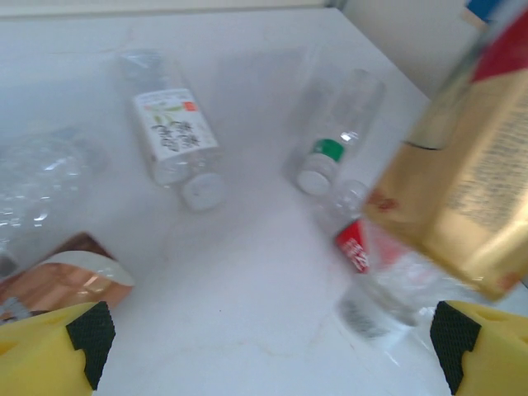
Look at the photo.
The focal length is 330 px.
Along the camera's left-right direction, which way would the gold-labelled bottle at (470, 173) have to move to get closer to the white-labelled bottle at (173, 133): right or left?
left
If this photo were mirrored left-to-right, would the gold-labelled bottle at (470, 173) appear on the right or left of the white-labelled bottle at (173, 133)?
left
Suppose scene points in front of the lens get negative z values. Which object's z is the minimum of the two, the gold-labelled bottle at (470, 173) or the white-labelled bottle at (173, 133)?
the white-labelled bottle
